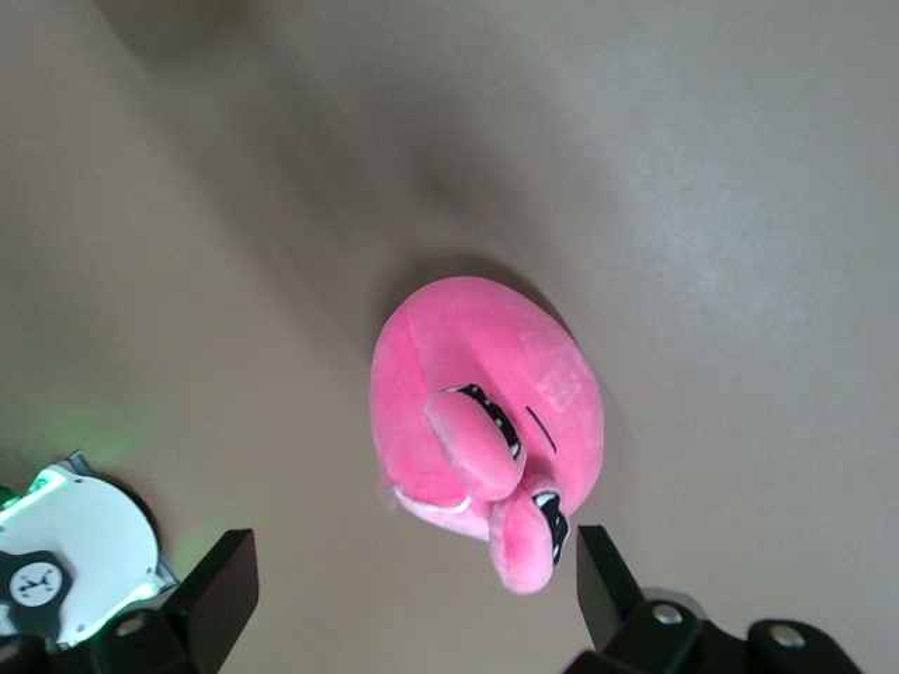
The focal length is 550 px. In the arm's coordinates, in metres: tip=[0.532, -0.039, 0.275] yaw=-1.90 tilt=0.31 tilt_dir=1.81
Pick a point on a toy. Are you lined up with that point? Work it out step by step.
Toy: at (486, 423)
Where the gripper would land: (504, 367)
Offset right in the image ~ 0.001 m
Offset up in the image ~ -0.007 m
Image right, in the arm's axes = (cos(yaw), sin(yaw)) = (cos(-1.90), sin(-1.90)) = (-0.323, -0.946)
Image up, in the arm's axes = (-sin(yaw), cos(yaw)) = (0.946, -0.323)
Move = offset right * image right + offset up * image up = 0.001 * (-0.323, -0.946) + (-0.007) * (0.946, -0.323) = (-0.007, 0.001) m
Goal = tip + move = (0.532, -0.039) + (-0.007, 0.001) = (0.525, -0.038) m
Length of the move = sqrt((-0.007)**2 + 0.001**2) = 0.007 m
Lined up (within 0.02 m)? 0.007 < 0.02, so yes
